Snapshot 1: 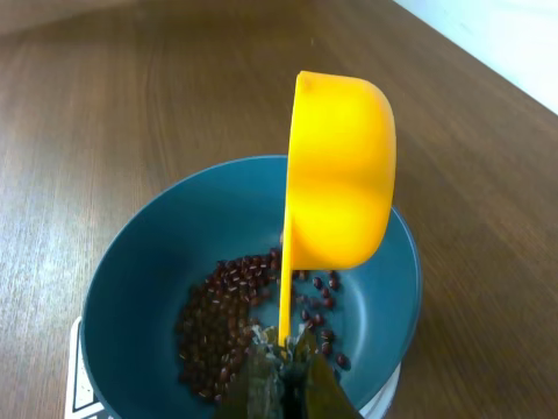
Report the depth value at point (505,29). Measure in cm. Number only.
41

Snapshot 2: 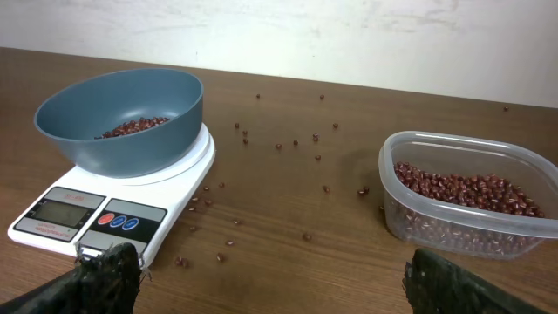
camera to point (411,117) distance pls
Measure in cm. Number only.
49

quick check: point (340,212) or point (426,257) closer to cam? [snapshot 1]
point (340,212)

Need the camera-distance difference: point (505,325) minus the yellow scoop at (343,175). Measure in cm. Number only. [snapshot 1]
15

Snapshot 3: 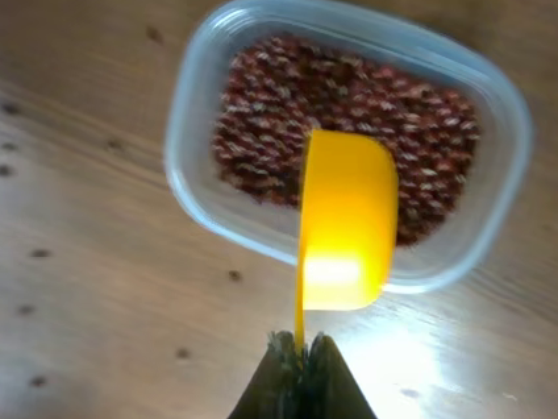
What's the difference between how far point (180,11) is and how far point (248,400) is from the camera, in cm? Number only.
19

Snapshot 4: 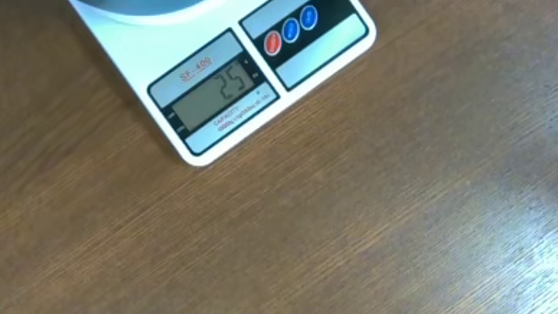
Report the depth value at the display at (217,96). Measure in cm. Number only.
30

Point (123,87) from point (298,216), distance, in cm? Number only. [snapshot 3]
14

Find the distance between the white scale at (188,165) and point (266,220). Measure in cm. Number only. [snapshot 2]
11

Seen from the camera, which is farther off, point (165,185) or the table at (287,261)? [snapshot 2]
point (165,185)

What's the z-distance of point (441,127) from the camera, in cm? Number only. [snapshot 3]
21

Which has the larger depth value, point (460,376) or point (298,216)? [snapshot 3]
point (460,376)

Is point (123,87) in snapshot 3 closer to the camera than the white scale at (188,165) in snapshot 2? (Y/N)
Y

